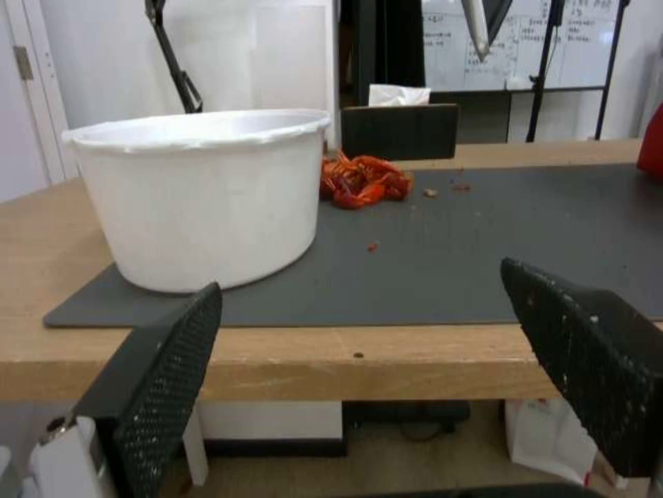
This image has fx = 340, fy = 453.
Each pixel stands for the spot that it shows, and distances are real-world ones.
Distance, the point at (299, 420) to the point at (32, 314)? Use a full sentence.
The point at (32, 314) lies at a distance from the point at (299, 420) of about 91.0 centimetres.
whats closer to the camera the point at (32, 314) or the point at (299, 420)
Use a full sentence.
When the point at (32, 314) and the point at (299, 420) are compared by distance to the camera, the closer is the point at (32, 314).
Find the depth of the point at (74, 380). Use a full sentence.
Judging by eye, the point at (74, 380) is 20.7 centimetres from the camera.
what depth is the point at (626, 283) at
Use a full sentence.
Relative to the camera, the point at (626, 283) sits at a depth of 25.4 centimetres.
Under 40 centimetres from the camera, the point at (170, 195)? Write 1 for yes and 0 for no.
1
Find the distance between the point at (77, 431) and the camera. Use a full sentence.
The camera sees the point at (77, 431) at a depth of 6.1 centimetres.
